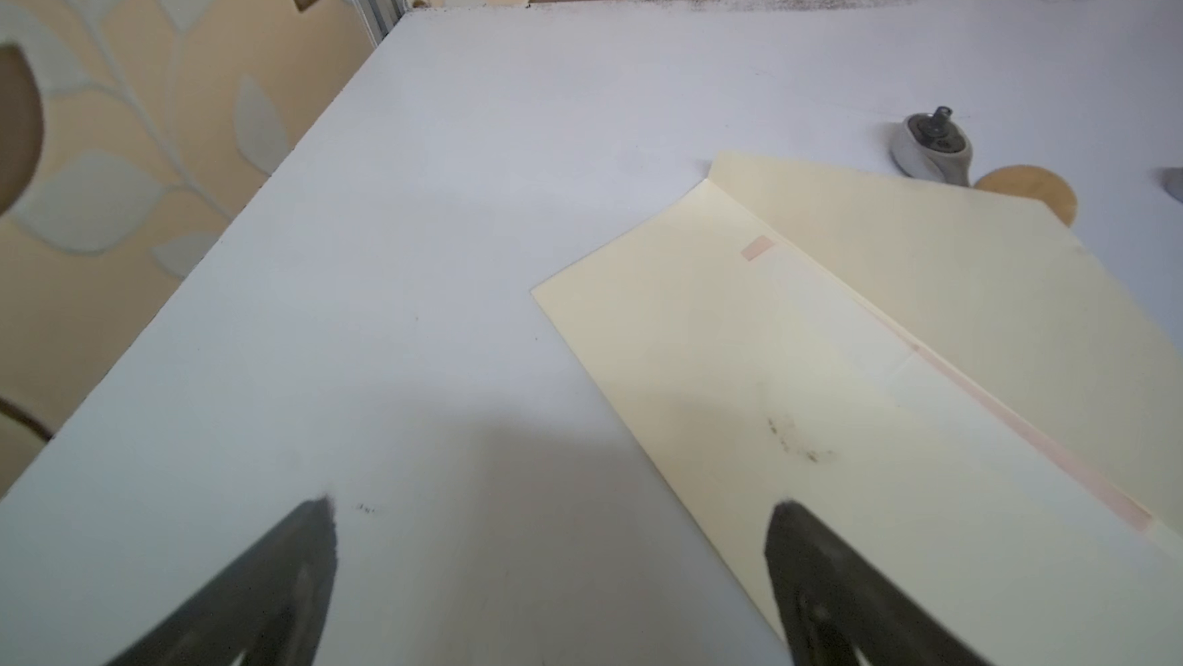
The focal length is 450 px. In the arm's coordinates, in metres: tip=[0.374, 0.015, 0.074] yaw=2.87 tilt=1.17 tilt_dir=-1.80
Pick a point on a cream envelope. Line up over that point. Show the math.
Cream envelope: pixel (857, 344)
Spot straight below the gripper: (575, 579)
Offset right in the image ≈ 0.114 m
Offset up in the image ≈ 0.069 m
Image right, in the arm's axes = (cos(yaw), sin(yaw)) = (cos(2.87), sin(2.87)) = (-0.963, 0.268)
Image up, in the arm's axes = (-sin(yaw), cos(yaw)) = (-0.268, -0.963)
Move = offset right * image right + offset up * image up = 0.114 * (-0.963, 0.268) + 0.069 * (-0.268, -0.963) = (-0.128, -0.036) m
New position = tip + move = (0.374, 0.015) + (-0.128, -0.036) = (0.246, -0.021) m
Distance to move = sqrt((-0.128)^2 + (-0.036)^2) = 0.133 m
Lined up before moving (within 0.02 m)? 0.133 >= 0.02, so no
